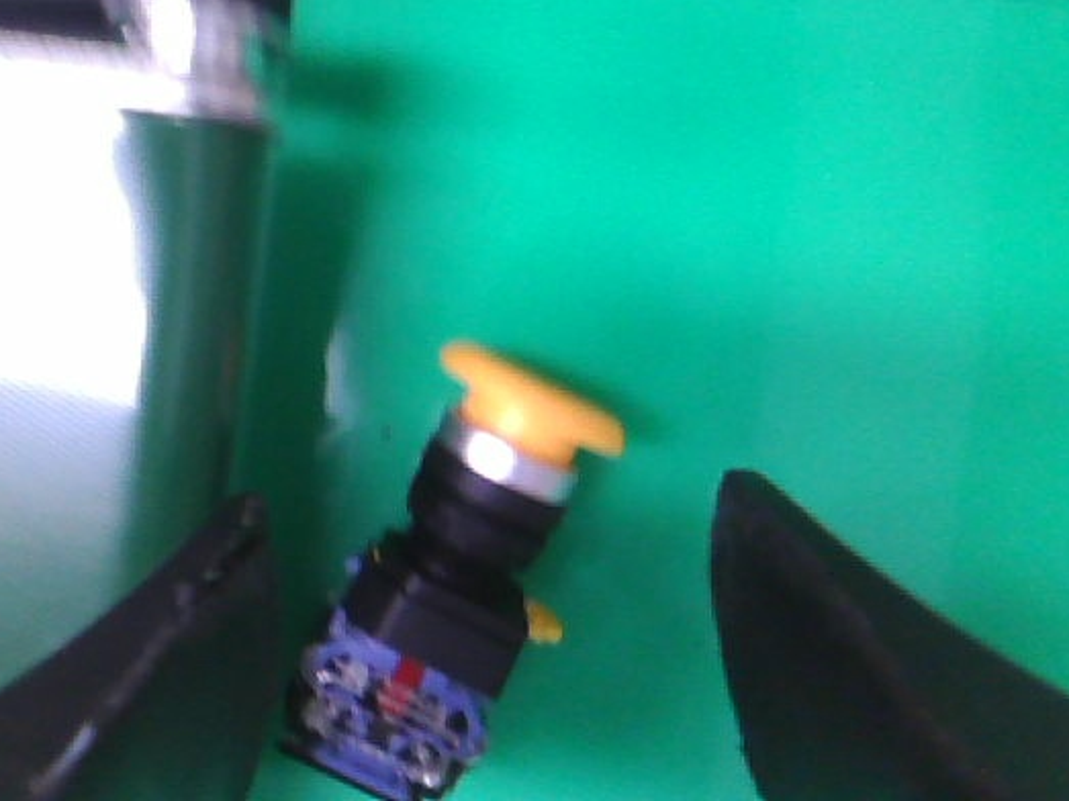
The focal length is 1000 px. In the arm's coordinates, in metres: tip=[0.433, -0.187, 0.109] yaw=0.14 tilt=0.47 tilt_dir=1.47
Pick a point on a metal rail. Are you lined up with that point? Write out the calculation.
Metal rail: at (201, 41)
Going straight down, the gripper lands at: (464, 498)
Error right in the image ≈ -0.040 m
Error up in the image ≈ 0.070 m
Image right, in the arm's axes = (cos(yaw), sin(yaw)) = (cos(0.14), sin(0.14)) = (0.990, 0.140)
Image up, in the arm's axes = (-sin(yaw), cos(yaw)) = (-0.140, 0.990)
Move = error right * image right + error up * image up = -0.040 * (0.990, 0.140) + 0.070 * (-0.140, 0.990) = (-0.049, 0.064) m
Target = tip + move = (0.433, -0.187) + (-0.049, 0.064) = (0.384, -0.123) m
Length of the move = sqrt((-0.049)^2 + 0.064^2) = 0.081 m
Lined up (within 0.02 m)? 0.081 >= 0.02, so no
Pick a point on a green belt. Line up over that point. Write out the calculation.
Green belt: at (757, 127)
Going straight down, the gripper lands at: (464, 498)
Error right in the image ≈ 0.068 m
Error up in the image ≈ 0.074 m
Image right, in the arm's axes = (cos(yaw), sin(yaw)) = (cos(0.14), sin(0.14)) = (0.990, 0.140)
Image up, in the arm's axes = (-sin(yaw), cos(yaw)) = (-0.140, 0.990)
Move = error right * image right + error up * image up = 0.068 * (0.990, 0.140) + 0.074 * (-0.140, 0.990) = (0.057, 0.083) m
Target = tip + move = (0.433, -0.187) + (0.057, 0.083) = (0.490, -0.104) m
Length of the move = sqrt(0.057^2 + 0.083^2) = 0.101 m
Lined up before the move (within 0.02 m)? 0.101 >= 0.02, so no
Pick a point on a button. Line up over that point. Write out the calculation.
Button: at (460, 587)
Going straight down, the gripper lands at: (464, 498)
Error right in the image ≈ 0.000 m
Error up in the image ≈ -0.016 m
Image right, in the arm's axes = (cos(yaw), sin(yaw)) = (cos(0.14), sin(0.14)) = (0.990, 0.140)
Image up, in the arm's axes = (-sin(yaw), cos(yaw)) = (-0.140, 0.990)
Move = error right * image right + error up * image up = 0.000 * (0.990, 0.140) + (-0.016) * (-0.140, 0.990) = (0.002, -0.016) m
Target = tip + move = (0.433, -0.187) + (0.002, -0.016) = (0.435, -0.203) m
Length of the move = sqrt(0.002^2 + (-0.016)^2) = 0.016 m
Lined up before the move (within 0.02 m)? 0.016 < 0.02, so yes
